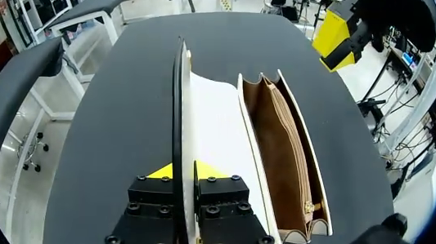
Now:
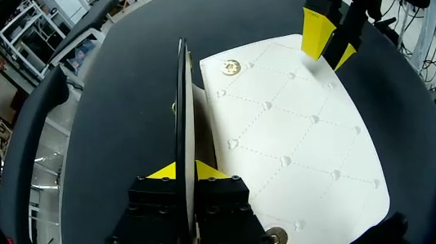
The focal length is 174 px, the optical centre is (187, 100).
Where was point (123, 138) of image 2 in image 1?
[138, 158]
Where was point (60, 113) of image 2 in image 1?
[40, 82]
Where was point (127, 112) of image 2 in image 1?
[143, 132]
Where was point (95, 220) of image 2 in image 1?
[93, 227]
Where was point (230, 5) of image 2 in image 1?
[256, 59]
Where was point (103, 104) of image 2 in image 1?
[115, 111]
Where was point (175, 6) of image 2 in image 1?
[203, 34]
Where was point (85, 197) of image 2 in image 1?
[82, 201]
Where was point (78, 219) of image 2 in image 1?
[70, 220]
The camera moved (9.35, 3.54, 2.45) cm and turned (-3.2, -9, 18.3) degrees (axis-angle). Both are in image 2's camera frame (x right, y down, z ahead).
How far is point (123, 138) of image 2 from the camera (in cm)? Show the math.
In image 1: (138, 158)
Lens distortion: too large to triangulate
Depth ≈ 26.0 cm
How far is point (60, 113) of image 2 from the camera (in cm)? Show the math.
In image 1: (40, 82)
Lens distortion: too large to triangulate
Depth ≈ 223.9 cm
